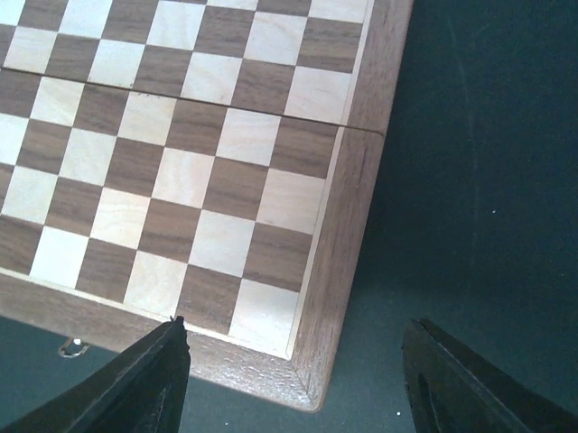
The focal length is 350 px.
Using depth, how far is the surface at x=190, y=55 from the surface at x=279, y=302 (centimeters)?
Somewhere around 14.7 centimeters.

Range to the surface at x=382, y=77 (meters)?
About 0.183 meters.

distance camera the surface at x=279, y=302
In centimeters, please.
It's roughly 17.7 centimeters from the lens.

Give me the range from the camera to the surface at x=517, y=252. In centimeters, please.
About 18.6 centimeters from the camera.

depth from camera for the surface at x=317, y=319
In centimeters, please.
Roughly 17.3 centimeters from the viewpoint.

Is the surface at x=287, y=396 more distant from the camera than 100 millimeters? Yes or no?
yes

